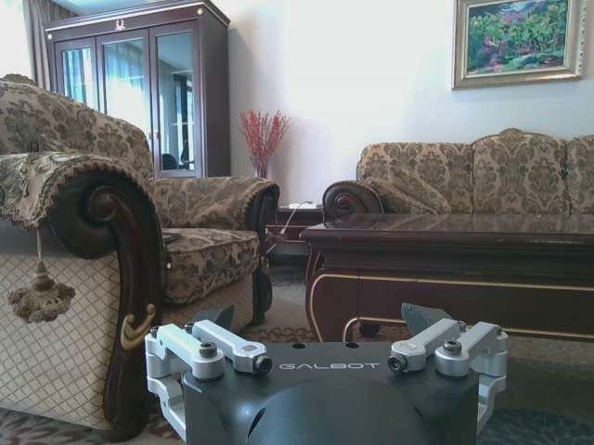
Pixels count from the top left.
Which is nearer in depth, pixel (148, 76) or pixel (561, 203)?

Pixel (561, 203).

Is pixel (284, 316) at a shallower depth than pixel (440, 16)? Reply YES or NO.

YES.

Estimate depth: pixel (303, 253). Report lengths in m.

2.91 m.

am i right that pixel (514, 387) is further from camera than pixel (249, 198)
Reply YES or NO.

NO.

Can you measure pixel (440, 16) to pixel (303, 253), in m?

1.99 m.

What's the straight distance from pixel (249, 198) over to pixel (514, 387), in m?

1.10 m.

